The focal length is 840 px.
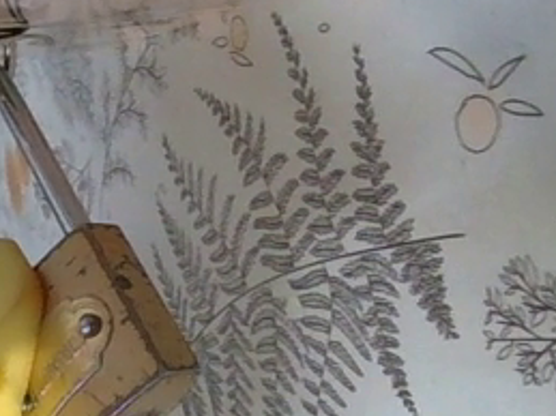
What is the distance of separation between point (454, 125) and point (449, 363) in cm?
3.6

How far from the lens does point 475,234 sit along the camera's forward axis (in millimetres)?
123

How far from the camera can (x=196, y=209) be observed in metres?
0.215

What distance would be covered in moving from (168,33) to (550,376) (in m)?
0.135

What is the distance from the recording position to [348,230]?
0.152 m

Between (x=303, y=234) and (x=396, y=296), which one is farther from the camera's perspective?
(x=303, y=234)

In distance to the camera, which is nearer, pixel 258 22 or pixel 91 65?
pixel 258 22

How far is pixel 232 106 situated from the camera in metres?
0.187

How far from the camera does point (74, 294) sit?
113 millimetres

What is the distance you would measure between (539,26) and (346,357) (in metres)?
0.073

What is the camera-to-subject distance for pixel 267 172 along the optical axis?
17.7 cm

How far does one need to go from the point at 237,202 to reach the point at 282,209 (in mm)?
21

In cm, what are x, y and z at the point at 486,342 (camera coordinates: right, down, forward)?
(3.0, 1.9, 12.4)

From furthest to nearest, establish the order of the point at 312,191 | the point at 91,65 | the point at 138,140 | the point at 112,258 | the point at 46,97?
1. the point at 46,97
2. the point at 91,65
3. the point at 138,140
4. the point at 312,191
5. the point at 112,258

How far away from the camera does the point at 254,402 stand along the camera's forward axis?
200 mm

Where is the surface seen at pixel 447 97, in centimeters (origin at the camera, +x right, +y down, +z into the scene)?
(2.3, -1.5, 12.4)

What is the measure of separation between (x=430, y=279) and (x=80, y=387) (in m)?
0.057

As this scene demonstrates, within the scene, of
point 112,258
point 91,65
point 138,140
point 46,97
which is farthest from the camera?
point 46,97

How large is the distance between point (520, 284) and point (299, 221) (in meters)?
0.059

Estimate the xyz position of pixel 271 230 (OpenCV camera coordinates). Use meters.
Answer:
(-0.002, 0.005, 0.179)

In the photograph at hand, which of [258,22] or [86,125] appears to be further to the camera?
[86,125]

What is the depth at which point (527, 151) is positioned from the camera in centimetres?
11.2

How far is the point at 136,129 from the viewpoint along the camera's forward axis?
9.75 inches
